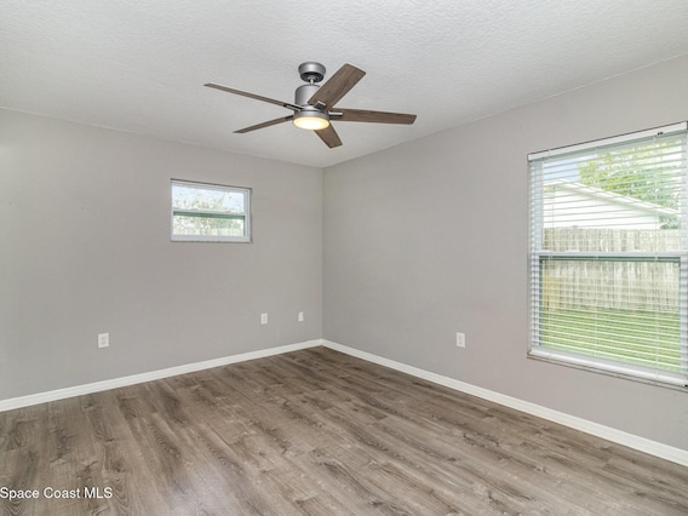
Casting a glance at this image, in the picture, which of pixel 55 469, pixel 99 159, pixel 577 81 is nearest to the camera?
pixel 55 469

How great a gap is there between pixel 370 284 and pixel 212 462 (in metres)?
2.63

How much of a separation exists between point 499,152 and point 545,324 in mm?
1479

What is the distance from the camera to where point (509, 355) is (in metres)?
3.10

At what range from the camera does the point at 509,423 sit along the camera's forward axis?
9.13 ft

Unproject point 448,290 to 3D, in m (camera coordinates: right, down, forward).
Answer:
(1.02, 0.31, 3.57)

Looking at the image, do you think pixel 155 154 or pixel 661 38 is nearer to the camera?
pixel 661 38

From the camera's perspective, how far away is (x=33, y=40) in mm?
2061

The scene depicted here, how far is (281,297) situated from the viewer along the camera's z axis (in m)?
4.74

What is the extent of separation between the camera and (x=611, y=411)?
254cm

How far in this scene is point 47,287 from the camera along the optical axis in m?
3.16

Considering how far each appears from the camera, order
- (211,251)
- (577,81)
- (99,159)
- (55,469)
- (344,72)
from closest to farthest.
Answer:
(344,72) < (55,469) < (577,81) < (99,159) < (211,251)

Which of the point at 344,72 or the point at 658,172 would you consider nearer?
the point at 344,72

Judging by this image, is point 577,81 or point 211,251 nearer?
point 577,81

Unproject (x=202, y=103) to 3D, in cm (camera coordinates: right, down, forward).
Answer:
(-114, -124, 293)

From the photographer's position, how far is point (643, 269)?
2.47 meters

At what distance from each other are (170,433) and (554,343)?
298cm

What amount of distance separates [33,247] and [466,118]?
155 inches

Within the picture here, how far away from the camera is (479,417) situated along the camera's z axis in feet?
9.47

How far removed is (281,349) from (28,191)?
3.04 m

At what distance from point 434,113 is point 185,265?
2929 millimetres

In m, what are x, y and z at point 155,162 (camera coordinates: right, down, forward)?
(-1.95, -0.98, 3.75)

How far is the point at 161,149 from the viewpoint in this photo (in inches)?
149
